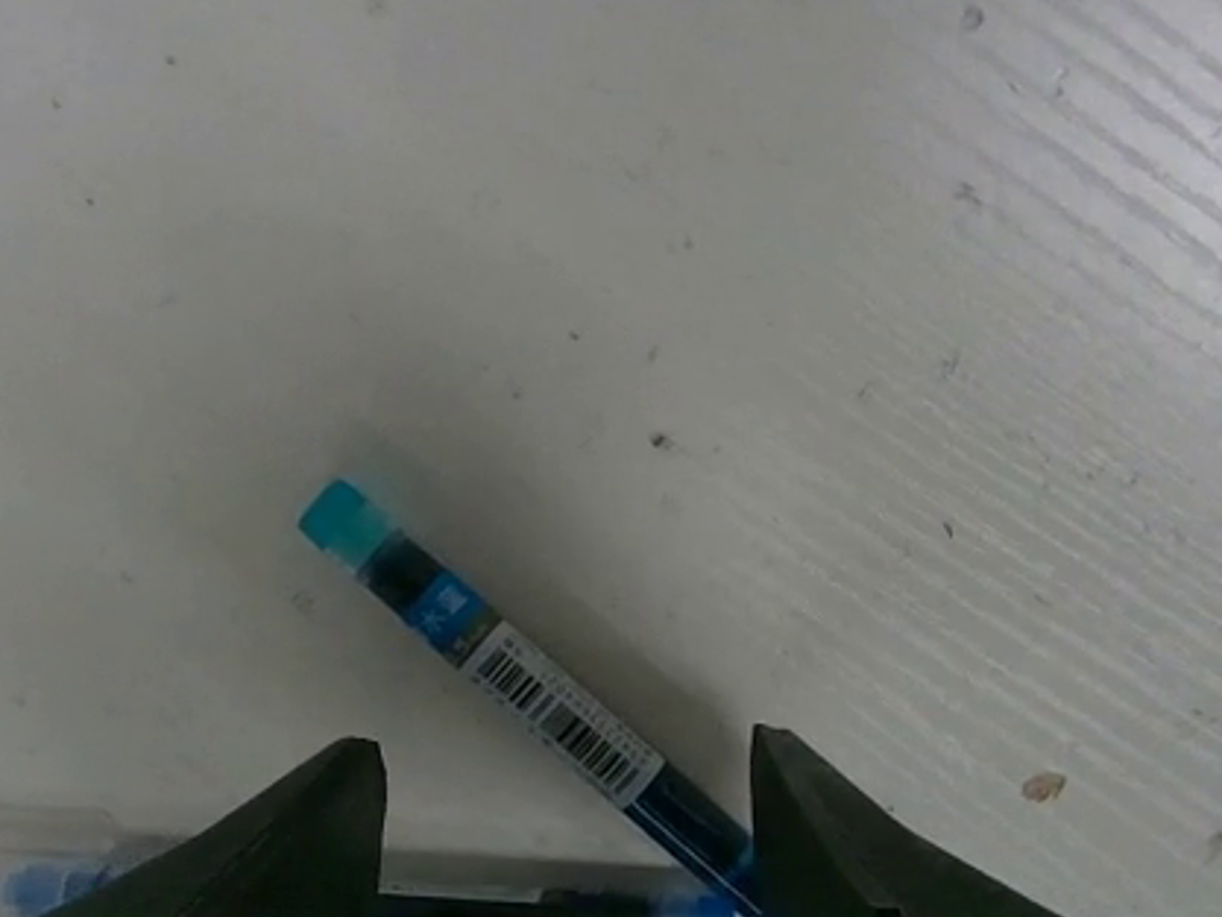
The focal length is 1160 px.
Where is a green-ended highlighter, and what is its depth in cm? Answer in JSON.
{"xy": [344, 525], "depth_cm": 15.6}
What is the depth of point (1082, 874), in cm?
15.9
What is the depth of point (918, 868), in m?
0.096
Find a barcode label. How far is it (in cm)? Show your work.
Position in the image: (505, 666)
Endpoints: (482, 645), (646, 787)
Size in the image = √((646 - 482)² + (787 - 645)²) = 217 px
Real size ≈ 2.9 cm
Distance = focal length · real size / size in the image = 1160 · 2.9 / 217 = 15.5 cm
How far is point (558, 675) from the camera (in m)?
0.158
